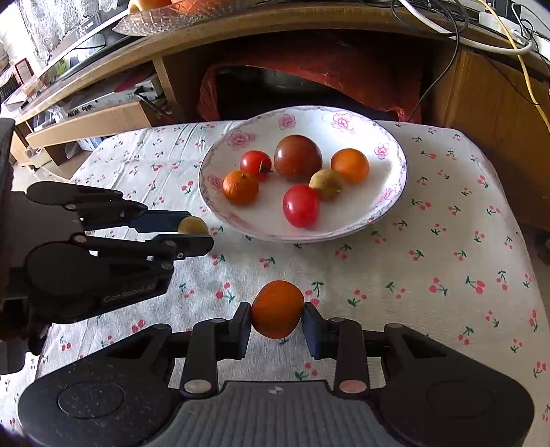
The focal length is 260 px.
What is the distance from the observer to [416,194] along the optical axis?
218 millimetres

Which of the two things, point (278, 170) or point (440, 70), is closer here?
point (278, 170)

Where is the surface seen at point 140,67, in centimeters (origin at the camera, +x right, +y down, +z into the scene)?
(-26.4, -31.5, 40.7)

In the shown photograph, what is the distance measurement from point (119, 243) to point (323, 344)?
122mm

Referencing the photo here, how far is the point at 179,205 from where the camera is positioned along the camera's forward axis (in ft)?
0.83

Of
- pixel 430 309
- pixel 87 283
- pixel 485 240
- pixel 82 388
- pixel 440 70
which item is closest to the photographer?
pixel 82 388

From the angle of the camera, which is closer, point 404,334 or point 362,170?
point 404,334

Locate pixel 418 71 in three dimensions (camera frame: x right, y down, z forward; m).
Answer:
(0.259, -0.283, 0.371)

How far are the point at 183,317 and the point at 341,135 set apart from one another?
9.11 inches

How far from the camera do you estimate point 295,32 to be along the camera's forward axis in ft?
1.20

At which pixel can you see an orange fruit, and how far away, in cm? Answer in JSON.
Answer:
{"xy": [277, 309], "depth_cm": 12.7}

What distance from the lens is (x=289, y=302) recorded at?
0.425ft

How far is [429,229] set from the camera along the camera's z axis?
0.636ft

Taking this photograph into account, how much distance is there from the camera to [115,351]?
0.196 feet

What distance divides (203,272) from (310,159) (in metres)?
0.13

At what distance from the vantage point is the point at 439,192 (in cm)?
21.5

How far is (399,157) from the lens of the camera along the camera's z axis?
0.21 meters

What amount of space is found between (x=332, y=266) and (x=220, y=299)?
0.09 m
